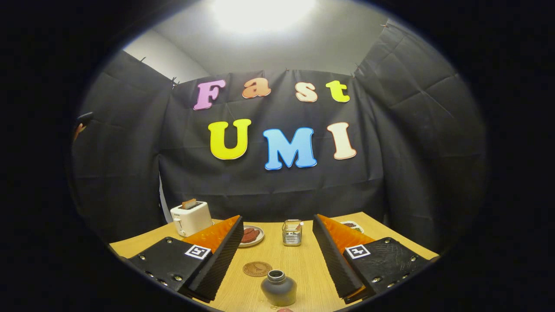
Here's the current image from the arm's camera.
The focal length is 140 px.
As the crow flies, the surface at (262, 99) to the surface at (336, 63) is 919 mm.
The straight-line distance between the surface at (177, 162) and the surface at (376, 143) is 1434 mm.
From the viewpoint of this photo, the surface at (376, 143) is 785 mm away.
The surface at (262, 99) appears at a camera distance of 931 mm.
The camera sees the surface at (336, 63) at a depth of 1009 mm.
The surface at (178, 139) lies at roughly 894 mm from the camera.
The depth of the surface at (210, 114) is 924 mm.
